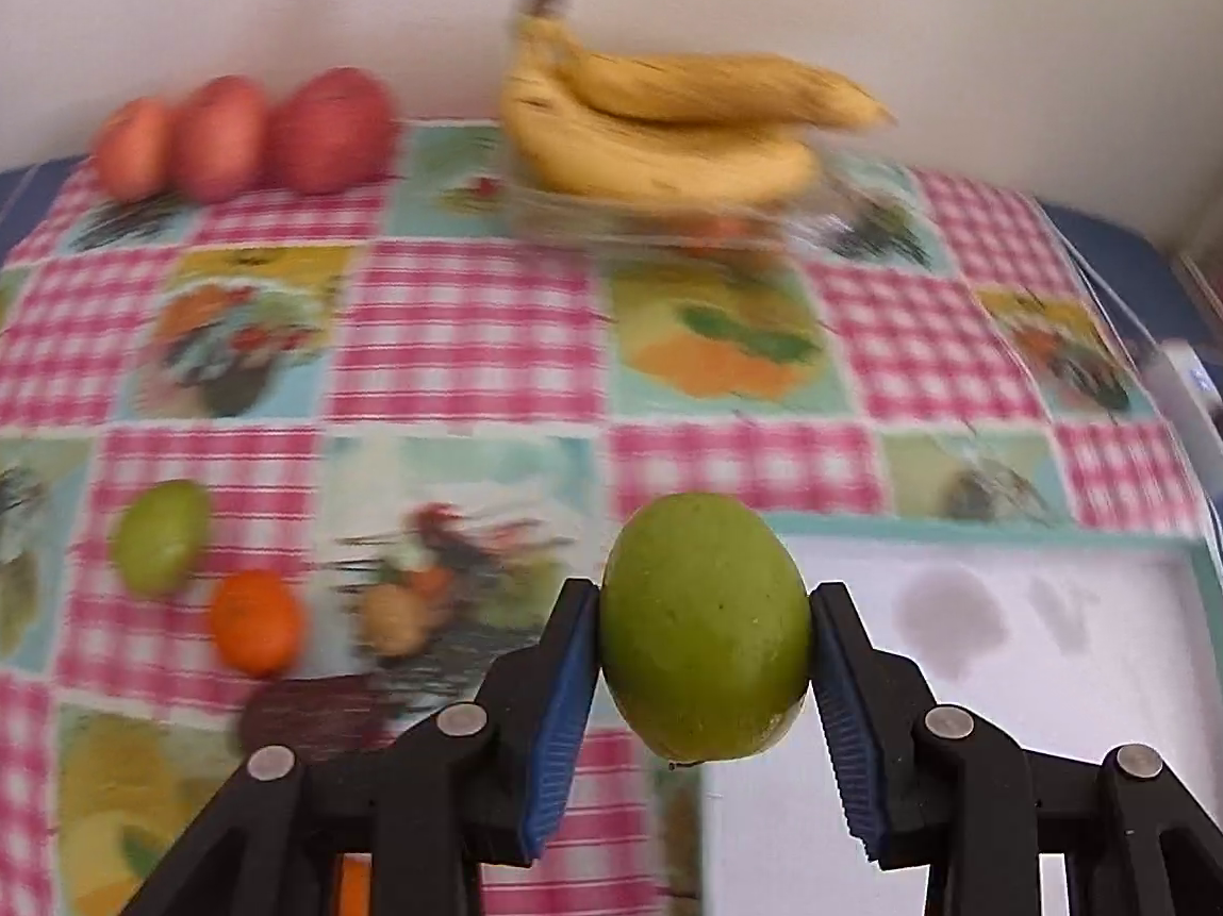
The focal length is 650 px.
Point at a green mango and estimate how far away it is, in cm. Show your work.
Position in the image: (705, 626)
Edge pixels: (598, 629), (810, 629)
Apparent size = 810 − 598 = 212 px
Physical size ≈ 3.5 cm
Depth = focal length × physical size ÷ apparent size = 650 × 3.5 ÷ 212 = 10.7 cm
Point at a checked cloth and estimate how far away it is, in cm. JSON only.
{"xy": [474, 336], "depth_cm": 28.1}
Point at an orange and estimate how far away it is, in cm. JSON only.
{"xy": [255, 620], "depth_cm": 17.1}
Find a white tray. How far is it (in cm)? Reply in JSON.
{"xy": [1059, 698], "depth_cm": 24.3}
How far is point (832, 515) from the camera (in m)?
0.247
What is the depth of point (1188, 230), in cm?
54.8
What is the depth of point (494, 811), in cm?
6.4
